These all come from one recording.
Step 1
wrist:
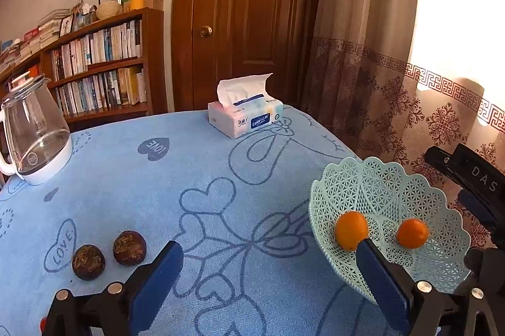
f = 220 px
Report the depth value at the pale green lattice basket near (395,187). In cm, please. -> 28.0 cm
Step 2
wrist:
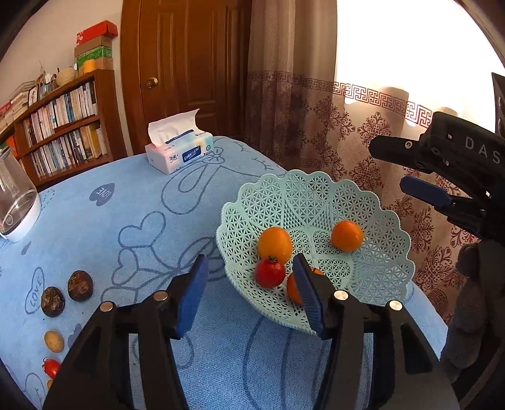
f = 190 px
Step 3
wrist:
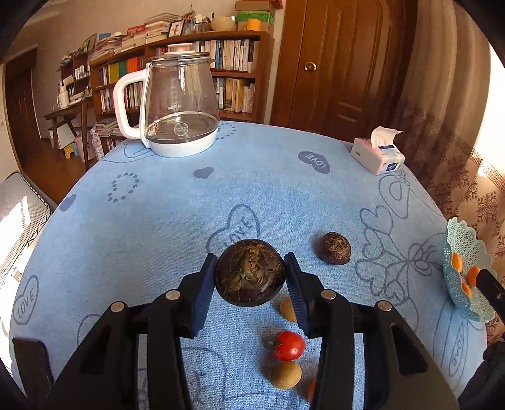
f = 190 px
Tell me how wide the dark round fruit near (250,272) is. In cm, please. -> 4.2 cm
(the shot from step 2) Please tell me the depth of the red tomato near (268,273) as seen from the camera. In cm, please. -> 17.1 cm
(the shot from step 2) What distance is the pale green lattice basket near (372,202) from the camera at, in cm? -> 22.7 cm
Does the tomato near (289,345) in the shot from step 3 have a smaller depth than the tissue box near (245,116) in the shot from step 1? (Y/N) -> Y
